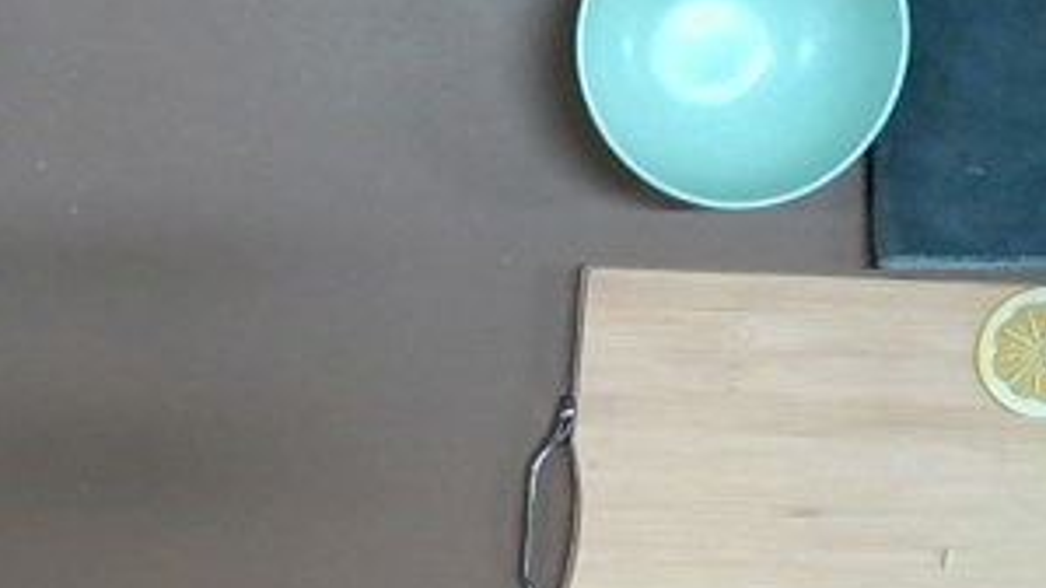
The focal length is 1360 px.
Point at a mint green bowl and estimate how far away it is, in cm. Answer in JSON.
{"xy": [743, 22], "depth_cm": 57.5}
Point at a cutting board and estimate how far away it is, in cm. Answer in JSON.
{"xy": [830, 551], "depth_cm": 61.0}
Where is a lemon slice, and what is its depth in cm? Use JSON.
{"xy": [1040, 355], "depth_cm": 59.5}
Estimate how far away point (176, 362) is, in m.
0.605
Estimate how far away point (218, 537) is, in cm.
61.7
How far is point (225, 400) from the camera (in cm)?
60.8
